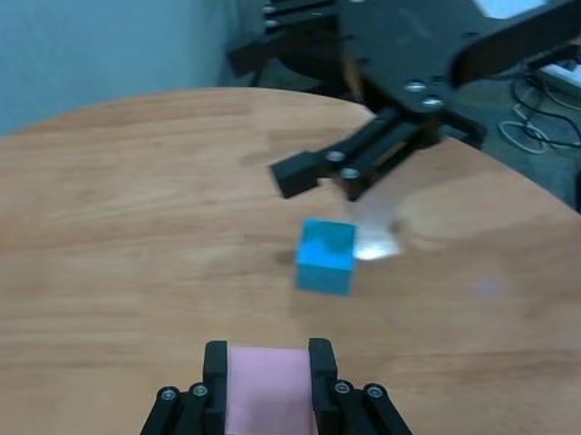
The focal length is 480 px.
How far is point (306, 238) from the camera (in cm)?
26.4
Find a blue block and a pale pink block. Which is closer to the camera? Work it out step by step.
Blue block: at (325, 249), depth ≈ 25.9 cm
Pale pink block: at (269, 379), depth ≈ 16.6 cm
Compare the depths: 16.6 < 25.9
Answer: pale pink block
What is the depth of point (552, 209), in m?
0.293
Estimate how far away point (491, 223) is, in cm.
29.2
